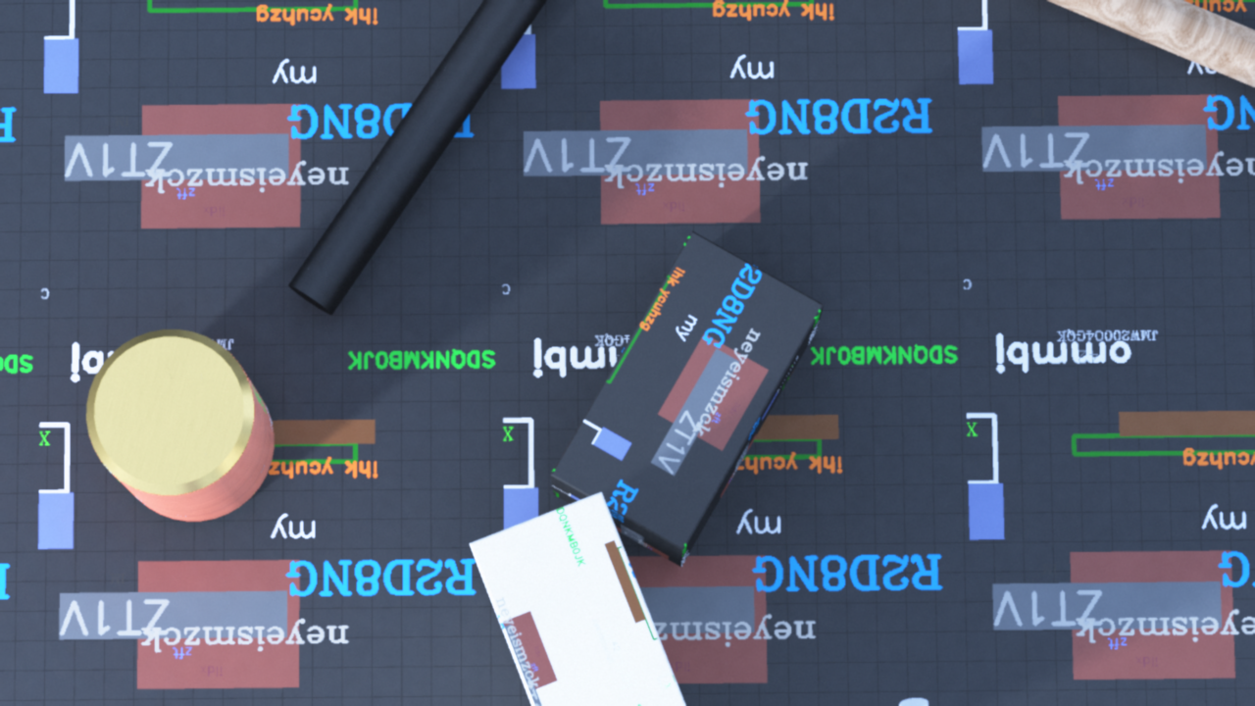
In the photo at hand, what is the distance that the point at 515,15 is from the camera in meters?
1.899

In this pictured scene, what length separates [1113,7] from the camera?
6.231ft

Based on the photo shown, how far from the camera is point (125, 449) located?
1.781 m

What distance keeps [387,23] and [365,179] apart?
83mm

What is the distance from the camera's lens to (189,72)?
1.919m

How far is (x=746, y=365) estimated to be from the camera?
182.2 centimetres

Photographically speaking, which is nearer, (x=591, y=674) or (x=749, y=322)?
(x=591, y=674)

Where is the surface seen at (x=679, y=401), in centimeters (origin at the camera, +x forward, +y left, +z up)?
(181.9, -2.4, -2.2)

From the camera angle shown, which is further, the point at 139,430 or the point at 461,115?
the point at 461,115

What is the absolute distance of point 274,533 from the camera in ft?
6.187

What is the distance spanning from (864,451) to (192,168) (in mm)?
343

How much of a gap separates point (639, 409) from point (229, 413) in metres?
0.184

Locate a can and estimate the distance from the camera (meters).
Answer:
[180, 425], 1.782 meters

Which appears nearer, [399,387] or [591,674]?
[591,674]

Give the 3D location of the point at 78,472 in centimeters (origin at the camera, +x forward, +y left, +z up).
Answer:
(189.0, 25.6, -5.6)

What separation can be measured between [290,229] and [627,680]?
0.344 meters

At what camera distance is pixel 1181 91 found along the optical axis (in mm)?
1917

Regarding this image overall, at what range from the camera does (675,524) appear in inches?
71.30
